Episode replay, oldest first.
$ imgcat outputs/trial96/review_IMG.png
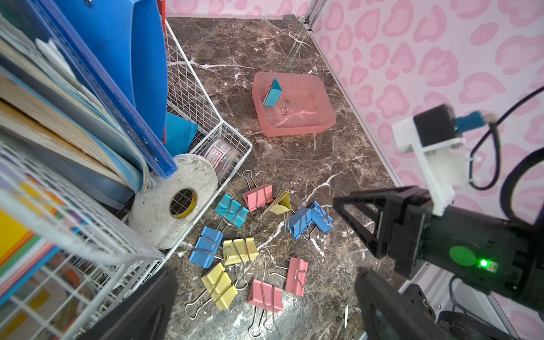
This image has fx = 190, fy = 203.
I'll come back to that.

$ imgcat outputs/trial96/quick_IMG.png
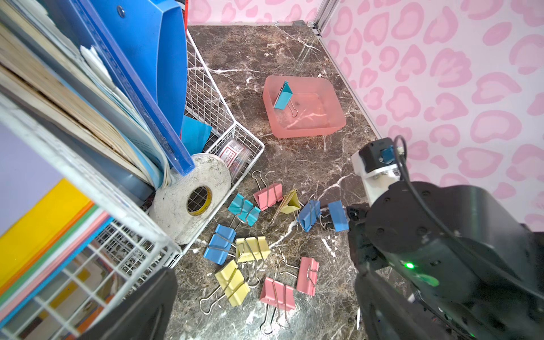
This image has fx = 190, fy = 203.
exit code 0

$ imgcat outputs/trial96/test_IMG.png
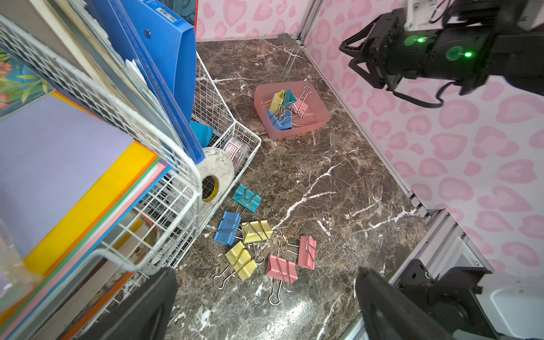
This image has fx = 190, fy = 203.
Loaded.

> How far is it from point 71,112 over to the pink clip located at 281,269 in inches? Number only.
12.6
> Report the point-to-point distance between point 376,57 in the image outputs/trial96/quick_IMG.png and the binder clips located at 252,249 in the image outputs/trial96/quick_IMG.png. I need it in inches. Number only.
24.1
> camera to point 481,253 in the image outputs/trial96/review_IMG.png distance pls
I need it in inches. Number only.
6.2
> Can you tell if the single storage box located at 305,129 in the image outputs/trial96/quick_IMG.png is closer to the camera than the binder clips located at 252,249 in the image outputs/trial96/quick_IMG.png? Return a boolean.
False
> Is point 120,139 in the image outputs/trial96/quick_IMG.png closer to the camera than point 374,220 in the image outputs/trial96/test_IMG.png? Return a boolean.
True
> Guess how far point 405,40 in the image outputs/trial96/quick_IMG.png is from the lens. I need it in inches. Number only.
19.4
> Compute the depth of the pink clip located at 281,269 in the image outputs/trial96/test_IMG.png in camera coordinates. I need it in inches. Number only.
12.7
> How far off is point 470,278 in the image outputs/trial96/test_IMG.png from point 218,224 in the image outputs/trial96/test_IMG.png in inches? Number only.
15.9
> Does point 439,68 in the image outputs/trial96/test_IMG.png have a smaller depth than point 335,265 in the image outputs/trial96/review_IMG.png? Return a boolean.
True
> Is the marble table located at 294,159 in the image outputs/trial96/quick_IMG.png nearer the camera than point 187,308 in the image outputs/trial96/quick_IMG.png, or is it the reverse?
point 187,308 in the image outputs/trial96/quick_IMG.png
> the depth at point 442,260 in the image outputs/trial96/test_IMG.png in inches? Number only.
18.6
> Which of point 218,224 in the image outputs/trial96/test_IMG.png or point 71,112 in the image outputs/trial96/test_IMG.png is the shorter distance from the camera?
point 71,112 in the image outputs/trial96/test_IMG.png
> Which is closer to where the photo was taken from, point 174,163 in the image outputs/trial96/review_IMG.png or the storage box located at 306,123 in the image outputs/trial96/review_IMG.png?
point 174,163 in the image outputs/trial96/review_IMG.png
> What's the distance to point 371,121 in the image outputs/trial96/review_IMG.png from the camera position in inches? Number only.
23.9
